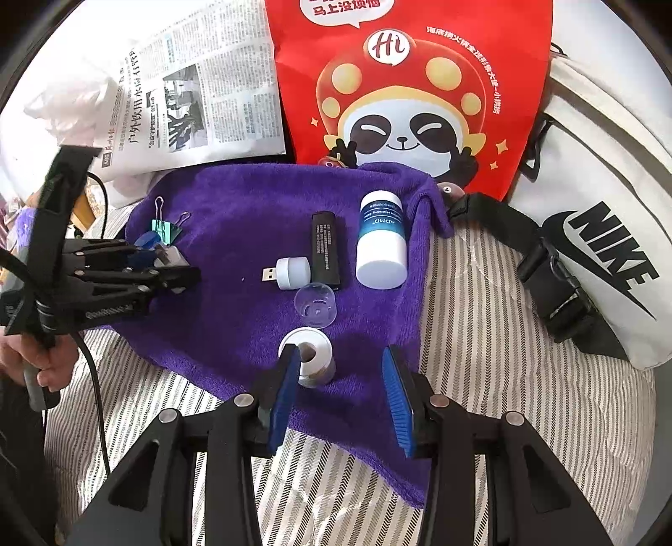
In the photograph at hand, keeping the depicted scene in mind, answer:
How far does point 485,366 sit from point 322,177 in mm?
215

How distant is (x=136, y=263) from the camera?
0.566 ft

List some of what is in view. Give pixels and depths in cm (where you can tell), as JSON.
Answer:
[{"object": "USB light", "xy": [290, 273], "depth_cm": 17.9}, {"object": "white Nike bag", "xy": [597, 235]}, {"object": "black stick", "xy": [326, 250], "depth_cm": 19.9}, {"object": "clear cap", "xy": [316, 305]}, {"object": "blue-white bottle", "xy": [382, 246], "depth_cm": 16.8}, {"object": "small white cylinder", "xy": [309, 357], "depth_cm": 13.6}]

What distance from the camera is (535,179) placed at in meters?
0.171

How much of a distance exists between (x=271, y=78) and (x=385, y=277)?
21.0 cm

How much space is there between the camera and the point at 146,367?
16.7 centimetres

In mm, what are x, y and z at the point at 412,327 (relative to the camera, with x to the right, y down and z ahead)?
(40, 24, 139)

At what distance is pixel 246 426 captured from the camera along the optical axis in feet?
0.215

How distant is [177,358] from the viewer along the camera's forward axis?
0.436ft

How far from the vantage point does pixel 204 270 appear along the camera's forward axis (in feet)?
0.701

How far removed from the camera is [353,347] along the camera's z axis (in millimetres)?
167

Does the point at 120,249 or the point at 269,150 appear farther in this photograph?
the point at 269,150

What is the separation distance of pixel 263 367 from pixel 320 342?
5.3 cm

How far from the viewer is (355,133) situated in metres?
0.204

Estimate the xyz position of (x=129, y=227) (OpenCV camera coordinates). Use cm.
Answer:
(-25.5, -6.9, 23.0)

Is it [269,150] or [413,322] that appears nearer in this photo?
[413,322]

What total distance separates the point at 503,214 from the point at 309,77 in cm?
21.7

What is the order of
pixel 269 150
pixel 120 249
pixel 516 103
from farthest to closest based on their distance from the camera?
pixel 269 150 > pixel 120 249 > pixel 516 103
